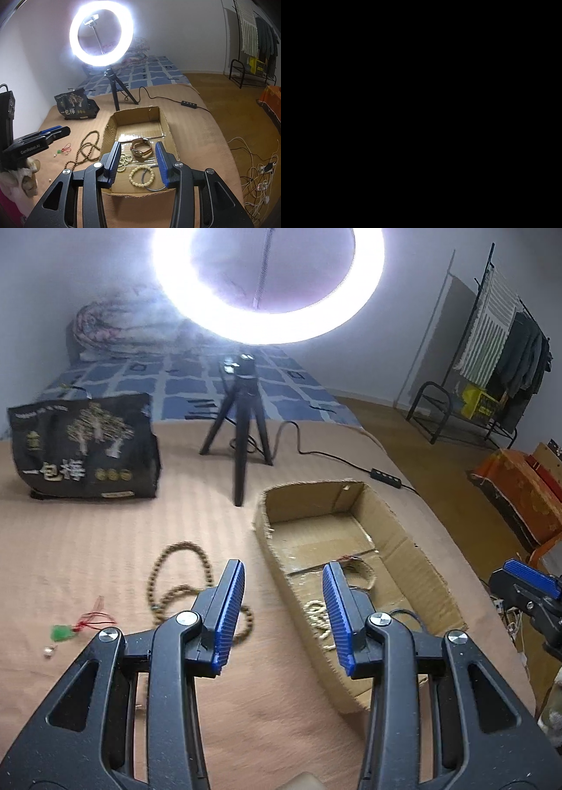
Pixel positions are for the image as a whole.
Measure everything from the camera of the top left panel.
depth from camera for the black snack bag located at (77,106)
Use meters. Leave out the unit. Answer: 0.448
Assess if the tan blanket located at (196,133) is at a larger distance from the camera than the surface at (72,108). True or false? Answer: false
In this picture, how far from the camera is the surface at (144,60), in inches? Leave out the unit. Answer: 41.2
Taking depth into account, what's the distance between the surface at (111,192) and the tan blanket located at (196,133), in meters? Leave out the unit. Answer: 0.305
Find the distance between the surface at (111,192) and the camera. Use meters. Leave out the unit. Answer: 0.216
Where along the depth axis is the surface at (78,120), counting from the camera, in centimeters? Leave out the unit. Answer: 48.1
